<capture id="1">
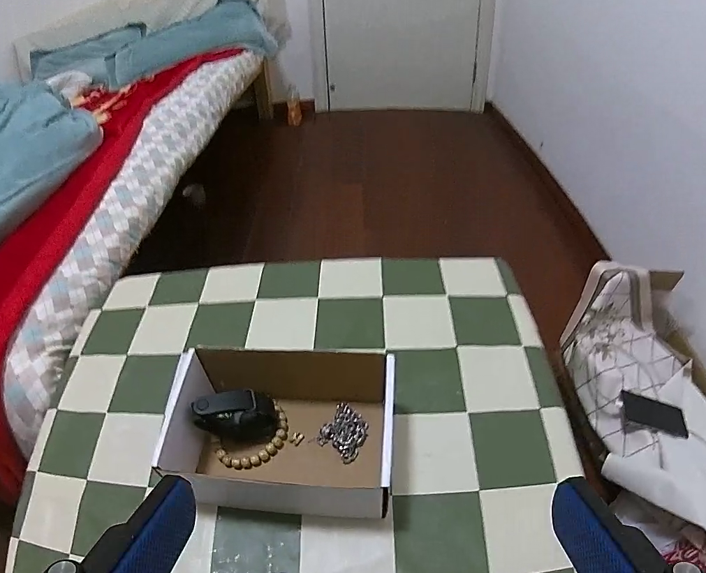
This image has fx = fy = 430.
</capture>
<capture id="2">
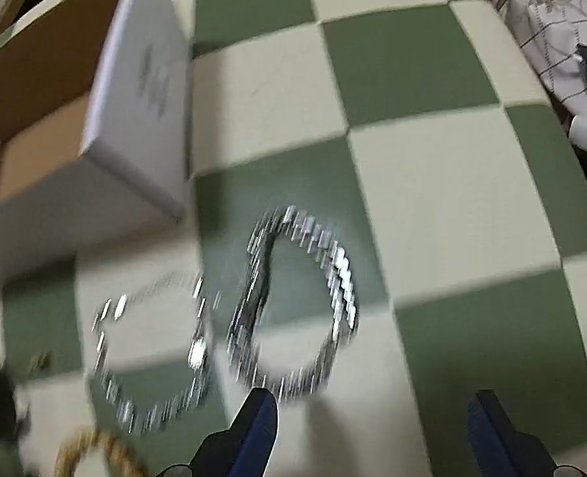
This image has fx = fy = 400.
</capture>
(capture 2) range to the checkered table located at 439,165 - 160 mm
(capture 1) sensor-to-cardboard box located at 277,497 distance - 285 mm
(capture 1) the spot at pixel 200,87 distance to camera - 1212 mm
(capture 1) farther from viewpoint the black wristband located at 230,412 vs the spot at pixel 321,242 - the spot at pixel 321,242
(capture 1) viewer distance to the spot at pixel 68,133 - 749 mm
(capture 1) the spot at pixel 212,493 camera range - 292 mm
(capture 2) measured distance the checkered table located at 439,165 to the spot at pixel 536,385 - 99 mm
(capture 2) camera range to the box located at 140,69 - 147 mm
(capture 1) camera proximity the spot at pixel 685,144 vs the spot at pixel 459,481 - the spot at pixel 459,481
